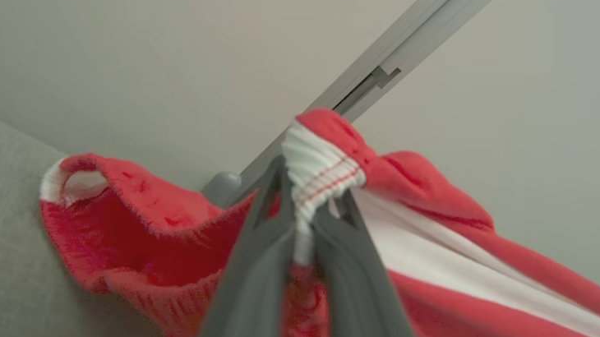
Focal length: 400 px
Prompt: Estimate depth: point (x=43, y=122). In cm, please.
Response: It's roughly 48.4cm from the lens.

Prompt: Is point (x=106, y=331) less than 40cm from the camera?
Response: Yes.

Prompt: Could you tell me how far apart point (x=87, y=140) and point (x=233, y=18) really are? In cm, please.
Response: ~24.1cm

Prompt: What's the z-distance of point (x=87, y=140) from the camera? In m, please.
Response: Roughly 0.503m from the viewpoint.

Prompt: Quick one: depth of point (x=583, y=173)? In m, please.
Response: It's 0.589m away.

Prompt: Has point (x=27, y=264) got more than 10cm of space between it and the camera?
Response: Yes.

